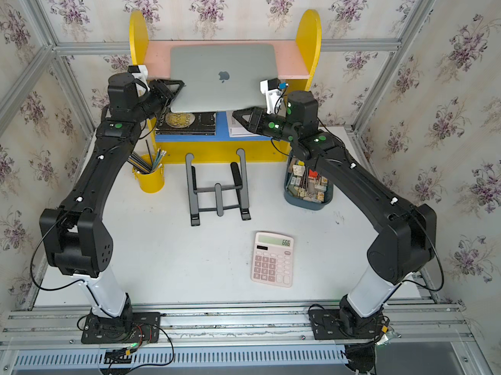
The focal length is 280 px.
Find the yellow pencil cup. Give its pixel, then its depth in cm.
(153, 182), 100.8 cm
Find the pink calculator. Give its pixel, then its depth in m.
(275, 248), 0.865 m
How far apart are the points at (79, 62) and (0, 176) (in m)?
0.496
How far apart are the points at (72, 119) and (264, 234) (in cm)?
84.8
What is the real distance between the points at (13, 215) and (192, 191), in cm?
52.4
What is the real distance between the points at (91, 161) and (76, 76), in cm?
68.9
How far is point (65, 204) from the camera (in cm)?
47.3
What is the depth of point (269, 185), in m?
1.038
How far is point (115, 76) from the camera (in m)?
0.621
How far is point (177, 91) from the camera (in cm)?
73.5
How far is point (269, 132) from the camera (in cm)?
69.6
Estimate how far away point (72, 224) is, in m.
0.498
